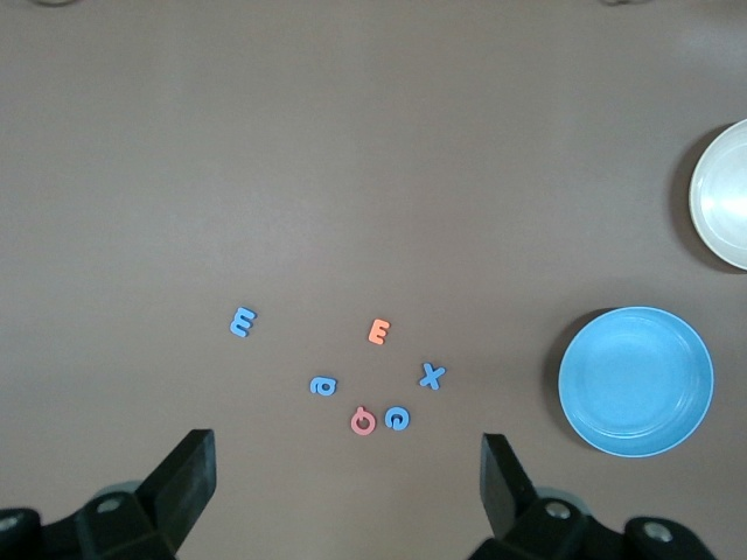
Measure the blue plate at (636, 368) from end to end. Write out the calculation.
Physical size ≈ 19.4 cm
Edge pixels: (559, 382), (712, 382)
Size in the image = 712 - 559 = 153 px
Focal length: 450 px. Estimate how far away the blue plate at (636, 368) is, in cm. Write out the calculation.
Depth = focal length * physical size / size in the image = 450 * 19.4 / 153 = 57.1 cm
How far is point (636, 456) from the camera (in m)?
0.581
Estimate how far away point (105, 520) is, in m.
0.099
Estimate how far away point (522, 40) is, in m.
0.588
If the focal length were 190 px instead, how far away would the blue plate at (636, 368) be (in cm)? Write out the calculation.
Depth = focal length * physical size / size in the image = 190 * 19.4 / 153 = 24.1 cm
